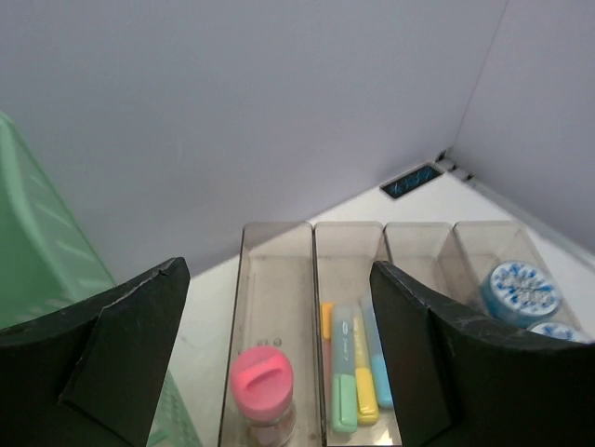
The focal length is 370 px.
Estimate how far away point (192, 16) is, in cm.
26.3
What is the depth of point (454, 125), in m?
0.58
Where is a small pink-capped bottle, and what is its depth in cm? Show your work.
Pixel: (261, 374)
Edges: (234, 398), (292, 395)
Size in the image = sqrt((292 - 234)^2 + (398 - 395)^2) = 58 px
Actual size ≈ 3.7 cm
Depth = focal length * actual size / size in the image = 370 * 3.7 / 58 = 23.6 cm
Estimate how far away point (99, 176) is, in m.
0.30
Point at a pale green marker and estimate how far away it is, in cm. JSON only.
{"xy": [344, 414], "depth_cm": 30.1}
